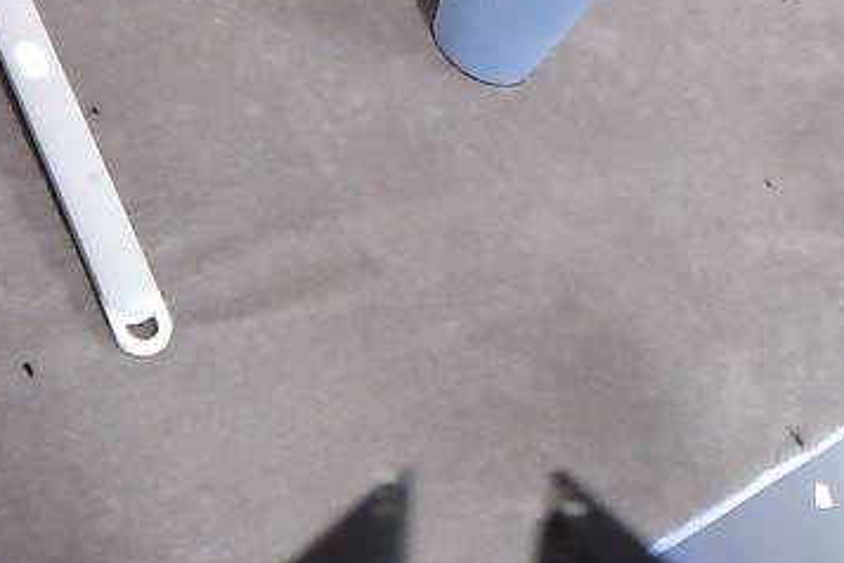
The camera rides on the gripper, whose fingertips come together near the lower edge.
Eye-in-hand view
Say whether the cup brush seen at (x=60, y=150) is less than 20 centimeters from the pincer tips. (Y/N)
N
